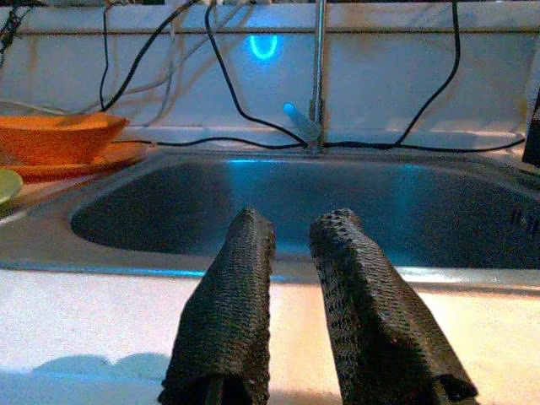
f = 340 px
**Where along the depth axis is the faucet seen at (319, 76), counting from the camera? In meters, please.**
Maybe 0.531 m.

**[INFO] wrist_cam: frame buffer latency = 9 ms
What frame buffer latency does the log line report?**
The log line reports a frame buffer latency of 9 ms.

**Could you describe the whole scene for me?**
Two dark, textured gripper fingers point toward a metal sink set in a pale counter. An orange bowl sits at the left, and dark cables run along the white wall behind the sink. A thin vertical metal pipe rises at the back, and bluish light reflects off the surfaces.

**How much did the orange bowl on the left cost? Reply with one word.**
Unknown

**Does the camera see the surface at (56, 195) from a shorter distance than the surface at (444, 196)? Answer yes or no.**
Yes.

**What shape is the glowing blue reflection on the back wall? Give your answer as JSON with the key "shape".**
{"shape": "U-shaped"}

